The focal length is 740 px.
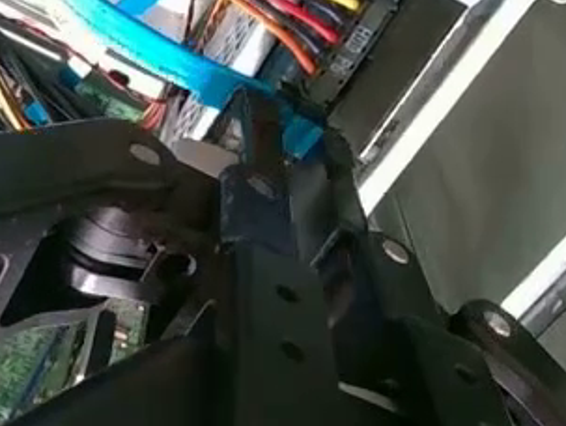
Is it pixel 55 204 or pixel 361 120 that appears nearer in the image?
pixel 55 204

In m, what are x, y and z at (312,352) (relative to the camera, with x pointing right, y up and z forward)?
(0.003, -0.016, 0.084)

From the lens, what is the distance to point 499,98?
0.854 ft

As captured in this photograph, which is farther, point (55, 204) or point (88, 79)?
point (88, 79)

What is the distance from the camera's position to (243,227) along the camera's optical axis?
10.7 centimetres

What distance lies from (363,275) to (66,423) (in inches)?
2.44

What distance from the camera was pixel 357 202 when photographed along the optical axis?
0.138 meters

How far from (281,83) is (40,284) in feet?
0.254

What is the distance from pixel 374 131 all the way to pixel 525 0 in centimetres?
4.0

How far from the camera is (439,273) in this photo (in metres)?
0.252

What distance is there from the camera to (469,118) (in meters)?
0.275

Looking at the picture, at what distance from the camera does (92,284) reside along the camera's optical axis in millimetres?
106

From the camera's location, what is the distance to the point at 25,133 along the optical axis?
0.098m

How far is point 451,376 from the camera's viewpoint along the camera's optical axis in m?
0.094

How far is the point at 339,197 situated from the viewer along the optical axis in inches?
5.39

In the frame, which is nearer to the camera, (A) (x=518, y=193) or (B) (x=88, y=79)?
(A) (x=518, y=193)

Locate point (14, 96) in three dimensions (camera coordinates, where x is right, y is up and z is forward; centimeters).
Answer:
(-9.4, 4.1, 25.2)

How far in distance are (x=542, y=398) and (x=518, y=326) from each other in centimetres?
1.7

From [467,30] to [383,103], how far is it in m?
0.022

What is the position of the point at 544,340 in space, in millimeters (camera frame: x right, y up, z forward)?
(59, -29, 172)

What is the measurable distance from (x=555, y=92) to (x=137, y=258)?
164mm

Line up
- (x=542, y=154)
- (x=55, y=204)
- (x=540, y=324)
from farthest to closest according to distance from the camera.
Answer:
(x=542, y=154) > (x=540, y=324) > (x=55, y=204)

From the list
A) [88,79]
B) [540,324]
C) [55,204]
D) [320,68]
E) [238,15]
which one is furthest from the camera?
[88,79]
